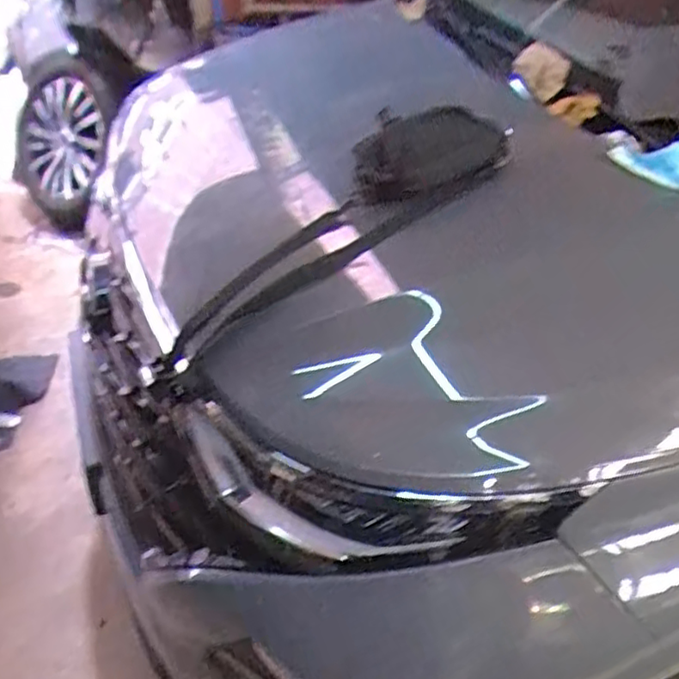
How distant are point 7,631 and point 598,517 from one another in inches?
56.62

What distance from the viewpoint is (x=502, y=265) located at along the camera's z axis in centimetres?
108.6

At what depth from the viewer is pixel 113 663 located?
1.495 m

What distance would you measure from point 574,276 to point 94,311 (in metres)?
0.883

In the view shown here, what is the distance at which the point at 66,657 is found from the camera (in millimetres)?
1519

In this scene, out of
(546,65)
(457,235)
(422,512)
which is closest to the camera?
(422,512)

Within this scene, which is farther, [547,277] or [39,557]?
[39,557]

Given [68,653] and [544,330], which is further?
[68,653]

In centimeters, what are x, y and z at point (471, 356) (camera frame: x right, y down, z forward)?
(22.9, 2.9, 116.1)

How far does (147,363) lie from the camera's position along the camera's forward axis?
1.094 meters

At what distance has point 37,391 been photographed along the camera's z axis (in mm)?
2317

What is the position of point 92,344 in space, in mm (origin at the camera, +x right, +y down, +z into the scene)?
(-521, 10, 1407)

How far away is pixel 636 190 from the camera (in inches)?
39.54

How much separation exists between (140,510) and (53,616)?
0.680m

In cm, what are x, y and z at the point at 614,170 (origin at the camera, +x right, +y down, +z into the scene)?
(42.8, -26.2, 103.8)

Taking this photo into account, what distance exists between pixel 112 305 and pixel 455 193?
64.9 centimetres

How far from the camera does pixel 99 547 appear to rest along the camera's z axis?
1623 mm

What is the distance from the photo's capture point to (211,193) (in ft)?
7.291

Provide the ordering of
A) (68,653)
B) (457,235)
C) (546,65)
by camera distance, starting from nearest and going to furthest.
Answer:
(457,235), (546,65), (68,653)

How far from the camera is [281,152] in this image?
8.001ft

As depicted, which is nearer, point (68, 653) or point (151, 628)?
point (151, 628)

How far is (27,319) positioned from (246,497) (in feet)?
7.033

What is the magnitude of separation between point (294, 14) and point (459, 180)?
1.789m
